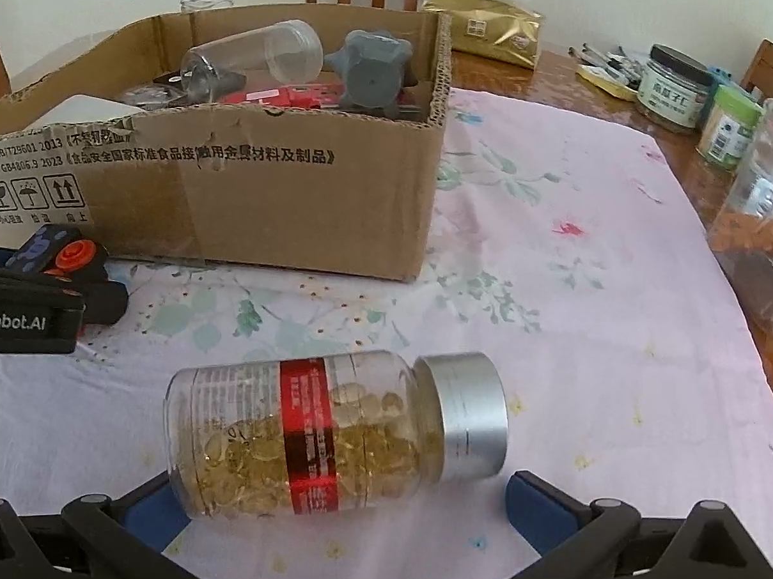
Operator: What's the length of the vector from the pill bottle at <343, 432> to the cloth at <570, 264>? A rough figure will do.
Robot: About 17cm.
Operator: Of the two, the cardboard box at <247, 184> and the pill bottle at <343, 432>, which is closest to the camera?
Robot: The pill bottle.
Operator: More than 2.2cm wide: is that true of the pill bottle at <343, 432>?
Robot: Yes.
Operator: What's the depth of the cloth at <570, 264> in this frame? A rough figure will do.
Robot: About 22cm.
